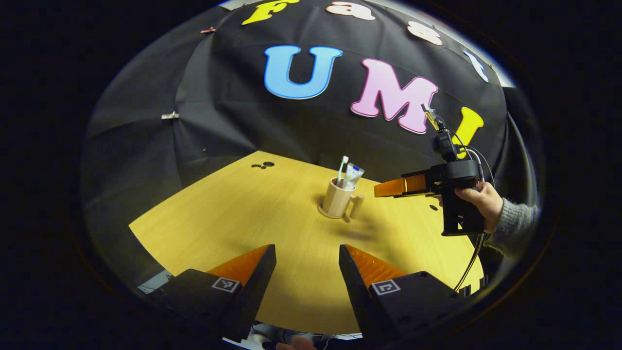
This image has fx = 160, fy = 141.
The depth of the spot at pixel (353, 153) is 687 mm.
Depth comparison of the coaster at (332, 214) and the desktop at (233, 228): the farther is the coaster.
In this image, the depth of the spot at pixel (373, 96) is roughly 511 mm.
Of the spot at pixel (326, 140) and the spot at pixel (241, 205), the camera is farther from the spot at pixel (326, 140).
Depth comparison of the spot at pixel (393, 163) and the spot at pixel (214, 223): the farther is the spot at pixel (393, 163).
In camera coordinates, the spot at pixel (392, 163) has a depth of 663 mm.
